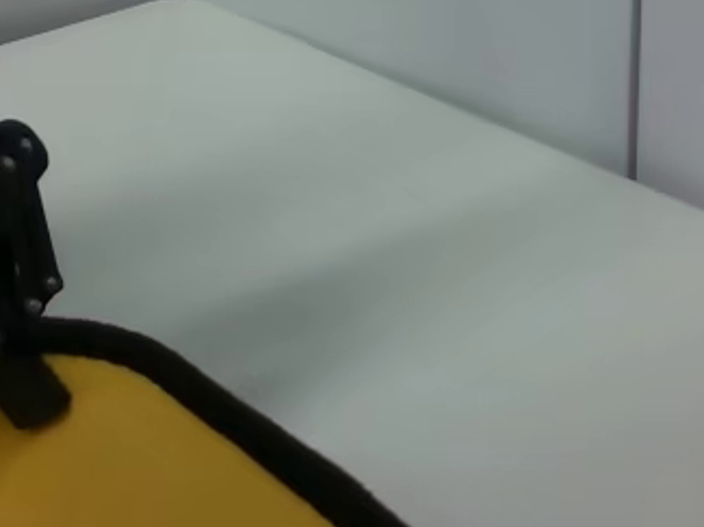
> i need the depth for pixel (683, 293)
Depth: 0.517 m.
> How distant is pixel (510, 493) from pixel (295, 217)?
0.204 m or so.
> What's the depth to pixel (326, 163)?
0.631 m from the camera.
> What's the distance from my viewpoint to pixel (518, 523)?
That's 0.409 m.
